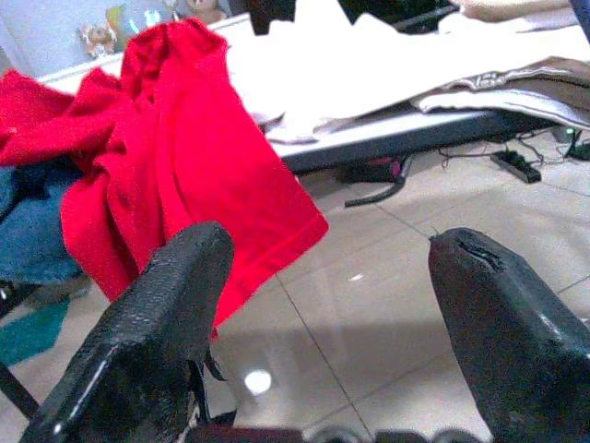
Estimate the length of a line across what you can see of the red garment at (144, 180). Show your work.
True size ≈ 20.2 cm
Edge pixels: (62, 226), (252, 121)
Size in the image = √((252 − 62)² + (226 − 121)²) = 217 px
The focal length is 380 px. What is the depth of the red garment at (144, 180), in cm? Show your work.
Depth = focal length × true size / size in the image = 380 × 20.2 / 217 = 35.4 cm
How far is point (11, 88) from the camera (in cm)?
39.8
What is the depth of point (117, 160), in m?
0.346
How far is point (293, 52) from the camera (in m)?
0.406
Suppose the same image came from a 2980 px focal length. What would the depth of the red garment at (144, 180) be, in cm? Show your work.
Depth = focal length × true size / size in the image = 2980 × 20.2 / 217 = 277.4 cm
